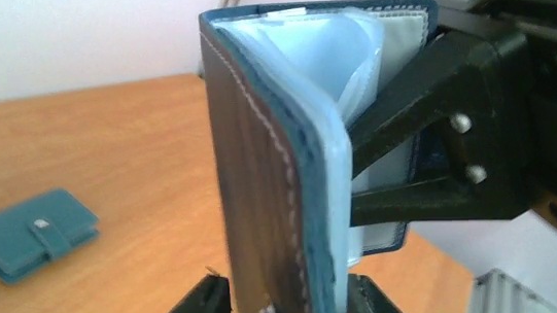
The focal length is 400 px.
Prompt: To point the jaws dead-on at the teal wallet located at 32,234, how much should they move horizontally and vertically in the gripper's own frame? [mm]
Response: Shift 255 millimetres to the left and 173 millimetres down.

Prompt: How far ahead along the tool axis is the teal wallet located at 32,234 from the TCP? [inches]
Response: Looks like 9.7 inches.

